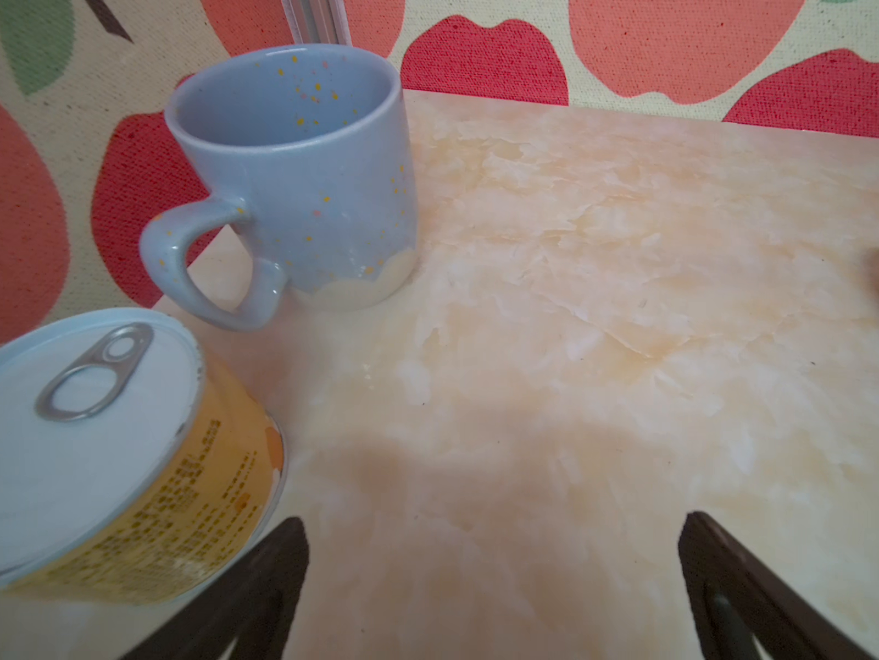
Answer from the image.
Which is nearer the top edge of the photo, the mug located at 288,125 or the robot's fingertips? the mug located at 288,125
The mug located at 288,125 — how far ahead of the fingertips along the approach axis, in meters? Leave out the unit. 0.152
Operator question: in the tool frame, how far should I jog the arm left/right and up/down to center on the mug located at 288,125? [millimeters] left: 103, up: 88
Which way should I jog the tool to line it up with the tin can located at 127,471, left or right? left
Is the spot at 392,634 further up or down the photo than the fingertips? down
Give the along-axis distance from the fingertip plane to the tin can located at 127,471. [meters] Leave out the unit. 0.008
